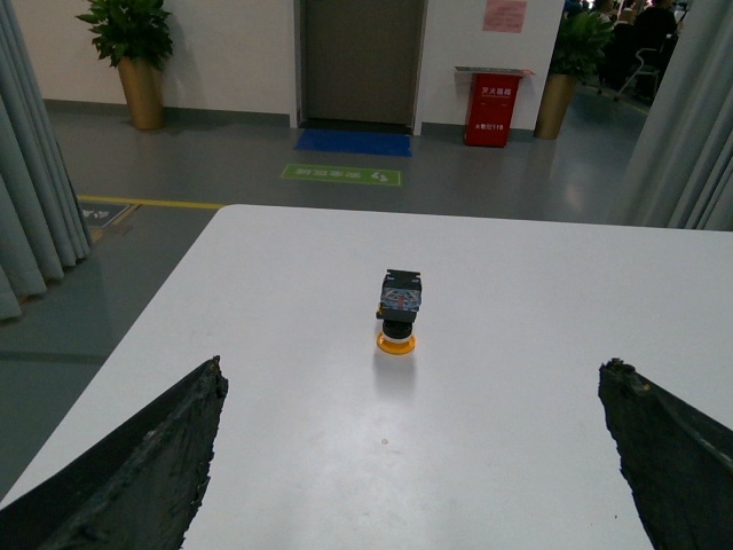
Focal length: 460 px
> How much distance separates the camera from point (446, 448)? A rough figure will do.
Roughly 34 cm from the viewpoint.
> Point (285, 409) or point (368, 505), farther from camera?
It would be point (285, 409).
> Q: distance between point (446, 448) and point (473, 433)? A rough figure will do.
Somewhere around 3 cm.
